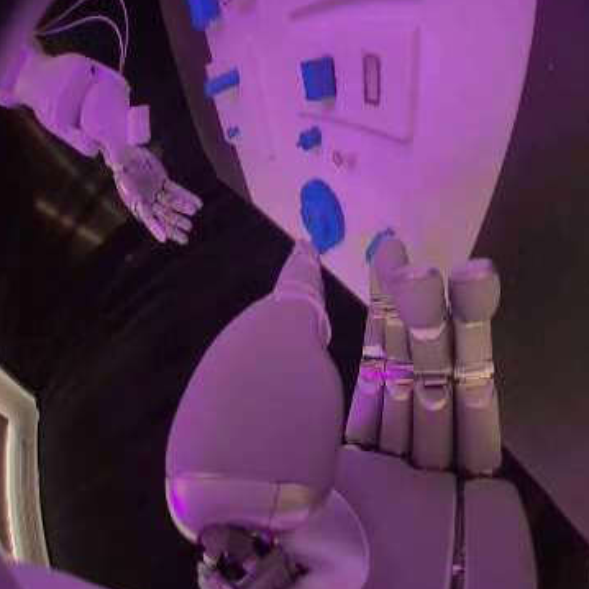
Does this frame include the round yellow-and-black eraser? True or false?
False.
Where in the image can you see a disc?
(322, 217)
